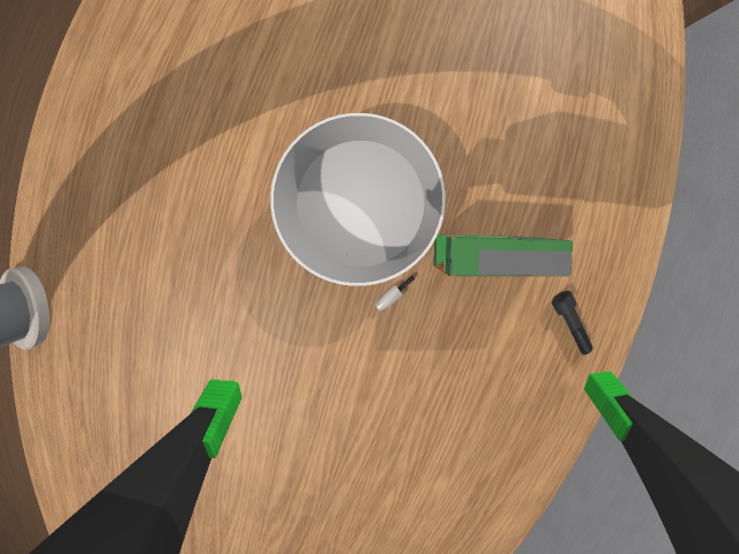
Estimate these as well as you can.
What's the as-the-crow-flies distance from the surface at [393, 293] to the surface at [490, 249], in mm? Around 82 mm.
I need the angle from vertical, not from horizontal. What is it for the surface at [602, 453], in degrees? Around 0°.
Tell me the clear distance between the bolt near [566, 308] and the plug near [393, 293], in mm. Around 112 mm.
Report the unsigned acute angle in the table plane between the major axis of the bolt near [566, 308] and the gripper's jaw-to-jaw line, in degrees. Around 55°.
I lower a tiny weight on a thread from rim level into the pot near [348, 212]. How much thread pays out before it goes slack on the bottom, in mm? Around 44 mm.
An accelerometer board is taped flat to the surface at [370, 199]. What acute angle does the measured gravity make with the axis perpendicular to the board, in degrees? Around 0°.
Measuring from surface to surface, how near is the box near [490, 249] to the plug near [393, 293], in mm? Around 17 mm.
